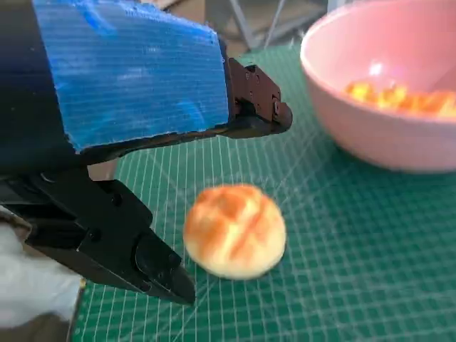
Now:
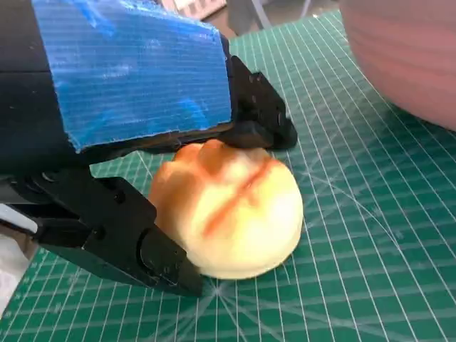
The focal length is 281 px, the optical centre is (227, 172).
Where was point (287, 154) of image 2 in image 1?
[264, 177]
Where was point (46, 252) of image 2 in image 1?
hidden
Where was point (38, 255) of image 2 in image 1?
hidden
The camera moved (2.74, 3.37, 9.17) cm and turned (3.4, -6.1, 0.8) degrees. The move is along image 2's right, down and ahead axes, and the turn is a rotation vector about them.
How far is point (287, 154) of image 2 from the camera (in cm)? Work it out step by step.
In image 1: (264, 177)
Lens distortion: small
Corrected for the turn = (264, 177) rotated by (-3.4, 6.1, -0.8) degrees = (295, 193)
Parallax in y = 193 - 154 = 39 px
Pixels from centre = 193 - 172 = 21 px
Depth = (focal length * move down - pixels from centre * move ahead) / parallax = (281 * 3.37 - 21 * 9.17) / 39 = (946.97 - 192.57) / 39 = 754.4 / 39 = 19.3 cm
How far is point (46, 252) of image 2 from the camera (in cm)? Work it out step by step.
In image 1: hidden, so can't triangulate
Depth ~ 18.3 cm
